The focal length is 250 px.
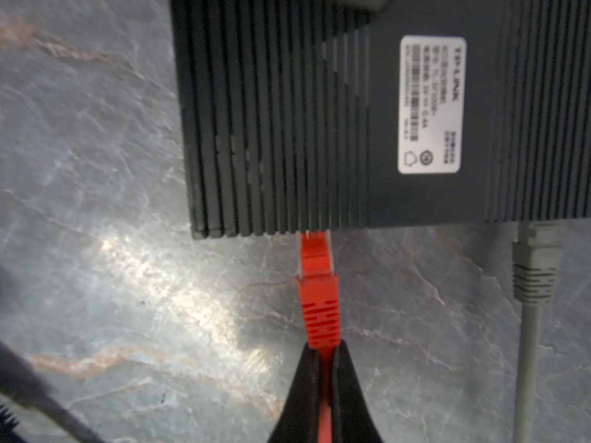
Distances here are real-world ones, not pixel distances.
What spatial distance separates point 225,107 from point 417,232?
0.276ft

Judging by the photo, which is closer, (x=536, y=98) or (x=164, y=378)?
(x=536, y=98)

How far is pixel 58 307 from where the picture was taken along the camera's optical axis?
106 mm

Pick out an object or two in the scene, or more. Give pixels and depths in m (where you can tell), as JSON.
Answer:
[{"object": "black switch", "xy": [387, 115], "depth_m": 0.068}, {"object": "red cable", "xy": [323, 402]}, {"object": "red plug", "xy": [315, 276], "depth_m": 0.077}]

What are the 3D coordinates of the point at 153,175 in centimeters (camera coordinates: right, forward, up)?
(-5.1, 9.7, 1.6)

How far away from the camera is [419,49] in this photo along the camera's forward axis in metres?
0.07

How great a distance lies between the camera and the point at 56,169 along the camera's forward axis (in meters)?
0.10

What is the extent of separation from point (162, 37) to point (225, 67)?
0.04m

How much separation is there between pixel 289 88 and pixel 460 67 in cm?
5.0

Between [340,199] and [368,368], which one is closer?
[340,199]

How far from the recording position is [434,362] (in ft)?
0.36

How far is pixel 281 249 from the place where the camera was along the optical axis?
0.334 feet

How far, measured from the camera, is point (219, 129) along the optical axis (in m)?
0.07

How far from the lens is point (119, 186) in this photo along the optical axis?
9.8 centimetres

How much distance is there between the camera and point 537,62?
0.06m

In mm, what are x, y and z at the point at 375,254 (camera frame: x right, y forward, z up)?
(34, 102, -13)

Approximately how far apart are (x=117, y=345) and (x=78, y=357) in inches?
0.59
